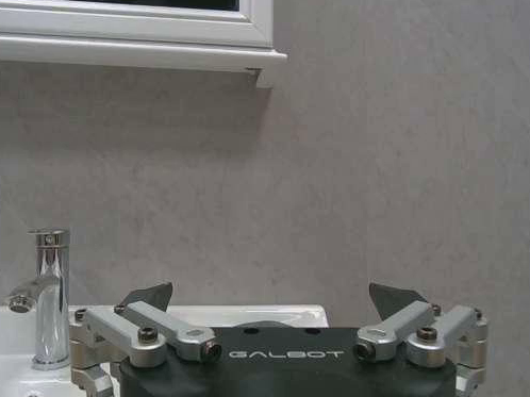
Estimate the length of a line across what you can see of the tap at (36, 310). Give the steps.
Real size ~ 19.0 cm
Edges: (36, 368), (38, 230)
Size in the image = sqrt((38 - 36)**2 + (368 - 230)**2) = 138 px
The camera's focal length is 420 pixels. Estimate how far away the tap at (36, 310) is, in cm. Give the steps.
Depth = focal length * real size / size in the image = 420 * 19.0 / 138 = 57.8 cm
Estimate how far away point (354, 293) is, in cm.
69.4
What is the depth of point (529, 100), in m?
0.749
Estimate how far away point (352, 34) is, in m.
0.722
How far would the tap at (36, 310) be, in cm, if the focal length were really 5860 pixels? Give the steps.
Depth = focal length * real size / size in the image = 5860 * 19.0 / 138 = 806.8 cm
